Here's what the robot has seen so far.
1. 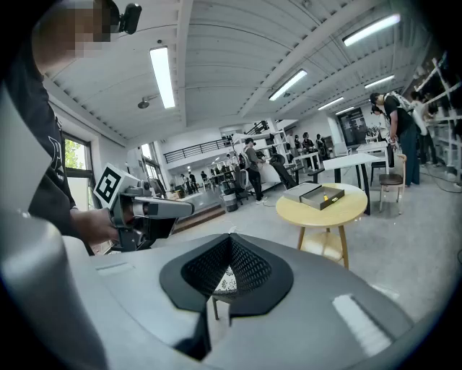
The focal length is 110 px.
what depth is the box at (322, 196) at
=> roughly 0.60 m
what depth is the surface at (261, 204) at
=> roughly 2.68 m
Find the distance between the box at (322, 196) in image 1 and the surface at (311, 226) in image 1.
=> roughly 0.30 m
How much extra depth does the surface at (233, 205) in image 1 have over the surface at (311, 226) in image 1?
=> roughly 2.42 m
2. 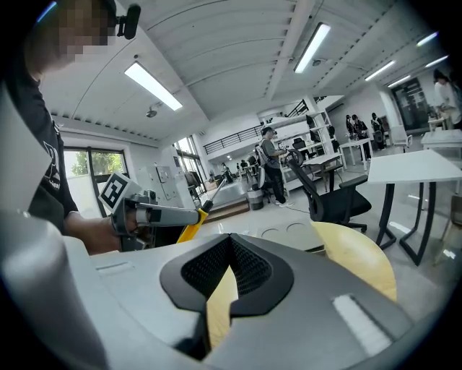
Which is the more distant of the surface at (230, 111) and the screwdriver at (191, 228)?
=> the surface at (230, 111)
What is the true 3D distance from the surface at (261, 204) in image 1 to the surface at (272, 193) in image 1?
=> roughly 0.62 m
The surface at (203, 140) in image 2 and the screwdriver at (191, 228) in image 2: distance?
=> roughly 5.33 m
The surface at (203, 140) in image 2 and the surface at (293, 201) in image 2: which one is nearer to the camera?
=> the surface at (293, 201) in image 2
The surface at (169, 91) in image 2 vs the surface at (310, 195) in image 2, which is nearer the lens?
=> the surface at (310, 195) in image 2
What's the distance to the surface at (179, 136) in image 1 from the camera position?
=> roughly 4.40 m
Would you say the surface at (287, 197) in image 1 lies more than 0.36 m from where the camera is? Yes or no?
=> yes
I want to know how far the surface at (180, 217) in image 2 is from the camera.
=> roughly 0.17 m
